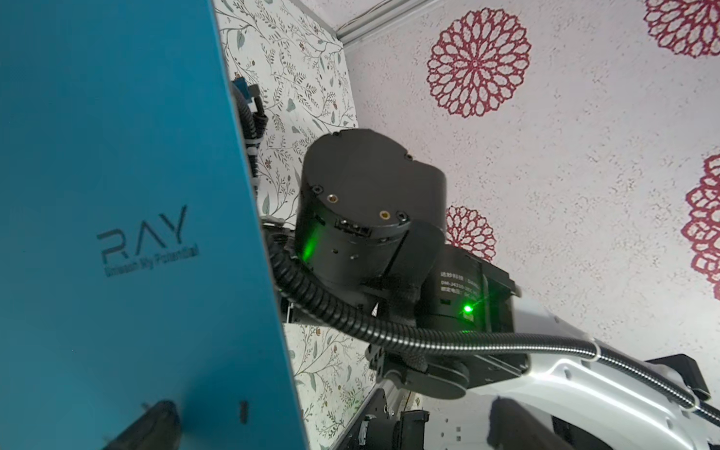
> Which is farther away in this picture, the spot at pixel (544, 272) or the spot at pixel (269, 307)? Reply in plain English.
It's the spot at pixel (544, 272).
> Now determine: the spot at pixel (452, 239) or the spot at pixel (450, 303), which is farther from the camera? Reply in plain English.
The farther one is the spot at pixel (452, 239).
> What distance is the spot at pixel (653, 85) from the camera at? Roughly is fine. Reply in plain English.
Around 25 inches.
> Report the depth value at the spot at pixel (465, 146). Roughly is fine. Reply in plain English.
Estimated at 30 inches.
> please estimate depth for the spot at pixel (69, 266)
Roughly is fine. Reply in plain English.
That's 4 inches.
